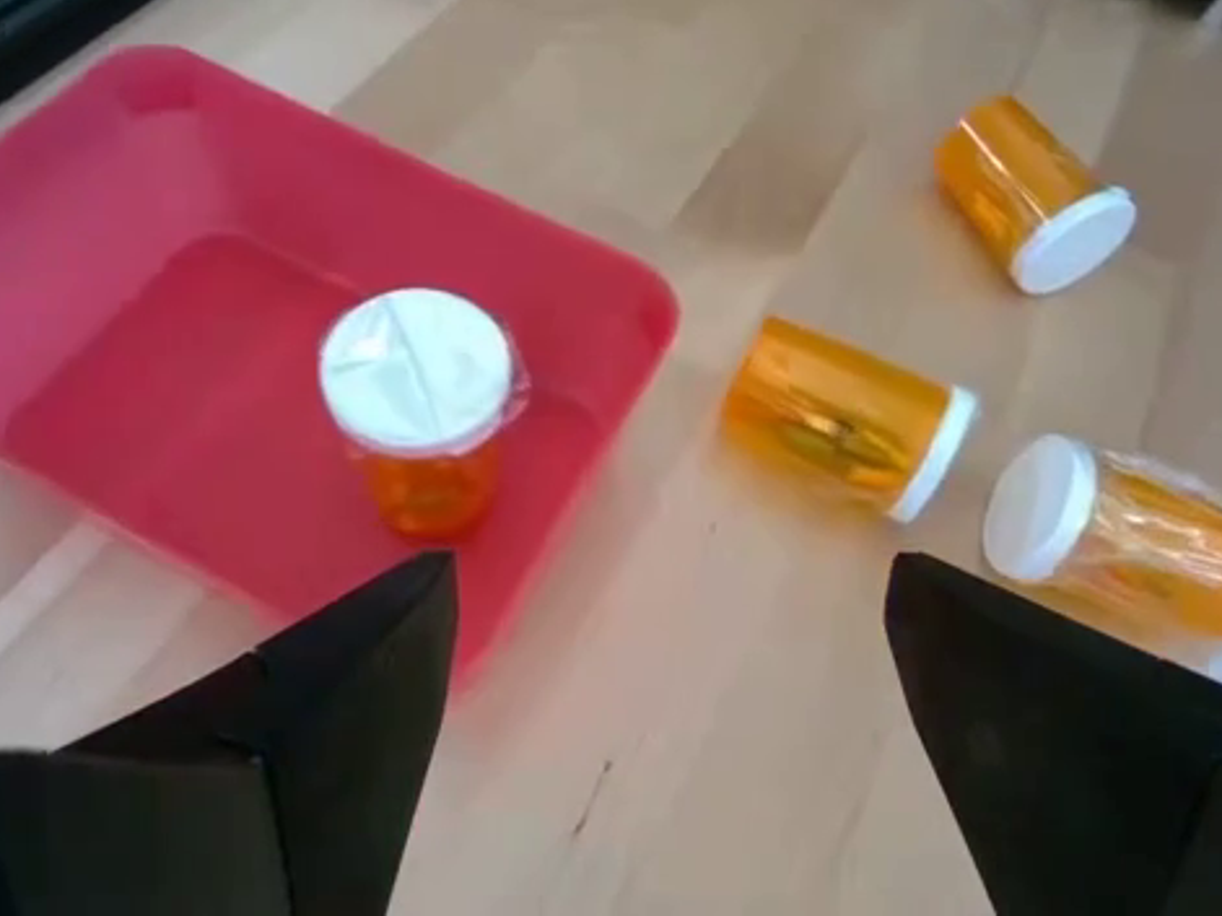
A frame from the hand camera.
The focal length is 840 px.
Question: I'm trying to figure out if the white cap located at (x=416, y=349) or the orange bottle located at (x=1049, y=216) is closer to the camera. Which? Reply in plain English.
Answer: Between the orange bottle located at (x=1049, y=216) and the white cap located at (x=416, y=349), the nearer to the camera turns out to be the white cap.

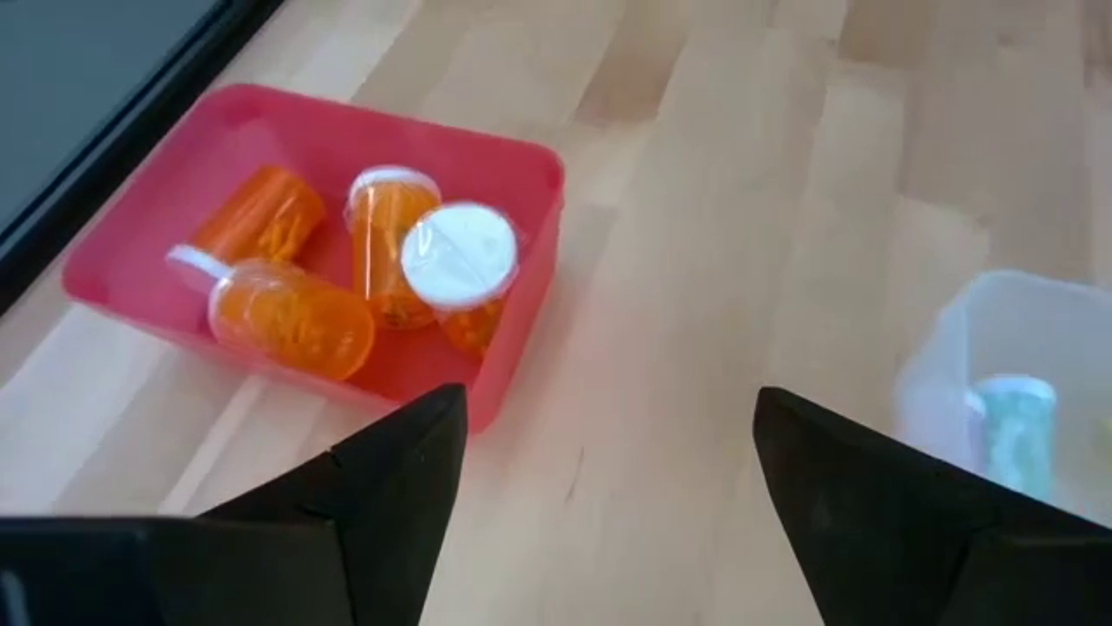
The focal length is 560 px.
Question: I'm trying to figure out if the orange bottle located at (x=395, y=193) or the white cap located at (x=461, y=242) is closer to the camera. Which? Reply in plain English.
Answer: Between the white cap located at (x=461, y=242) and the orange bottle located at (x=395, y=193), the nearer to the camera turns out to be the white cap.

